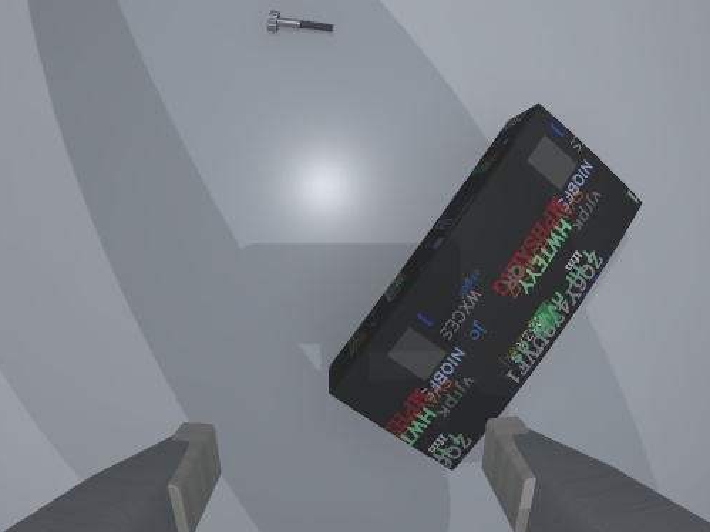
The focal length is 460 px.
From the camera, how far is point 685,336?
0.699 ft

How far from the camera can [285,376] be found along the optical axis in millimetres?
203

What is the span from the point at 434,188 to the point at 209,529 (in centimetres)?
20.5

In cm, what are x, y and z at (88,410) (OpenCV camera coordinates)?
(-13.4, 7.2, 20.0)

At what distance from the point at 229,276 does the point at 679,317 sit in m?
0.23

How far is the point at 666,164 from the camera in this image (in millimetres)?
204

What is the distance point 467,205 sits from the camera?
166 mm

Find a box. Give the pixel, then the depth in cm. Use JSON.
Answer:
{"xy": [485, 289], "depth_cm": 16.8}

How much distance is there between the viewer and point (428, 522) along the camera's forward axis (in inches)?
8.42

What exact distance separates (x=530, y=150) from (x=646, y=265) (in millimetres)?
105

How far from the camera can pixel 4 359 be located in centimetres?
19.5

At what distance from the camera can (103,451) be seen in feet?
0.66

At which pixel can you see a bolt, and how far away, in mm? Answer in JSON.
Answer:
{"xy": [295, 23], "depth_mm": 183}

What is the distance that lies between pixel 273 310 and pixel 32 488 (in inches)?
7.37

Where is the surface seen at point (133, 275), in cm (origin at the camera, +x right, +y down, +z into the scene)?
(-10.1, 0.4, 19.5)

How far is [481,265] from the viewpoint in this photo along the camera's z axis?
16.7cm

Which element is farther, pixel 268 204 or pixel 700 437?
pixel 700 437
